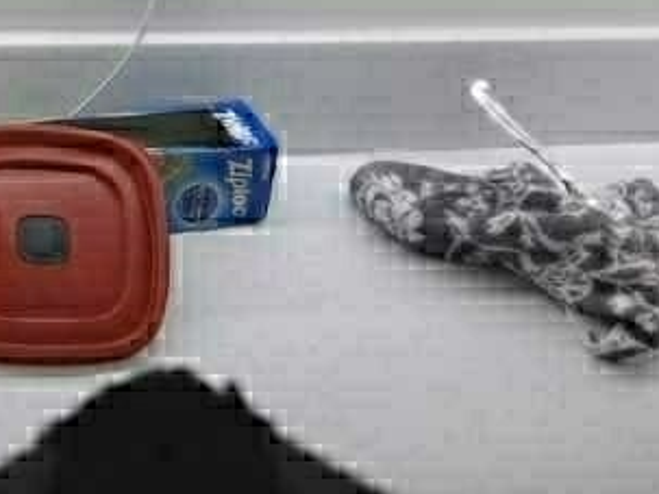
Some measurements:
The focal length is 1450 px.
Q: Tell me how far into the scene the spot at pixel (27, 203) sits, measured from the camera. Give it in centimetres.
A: 78.0 cm
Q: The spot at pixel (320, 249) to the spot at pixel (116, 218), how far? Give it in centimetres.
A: 14.5 cm
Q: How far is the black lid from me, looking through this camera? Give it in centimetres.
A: no black lid in this image
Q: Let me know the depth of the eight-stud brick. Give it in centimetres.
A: not in view
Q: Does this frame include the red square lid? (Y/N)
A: Y
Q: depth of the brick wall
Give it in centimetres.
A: can't see any brick wall
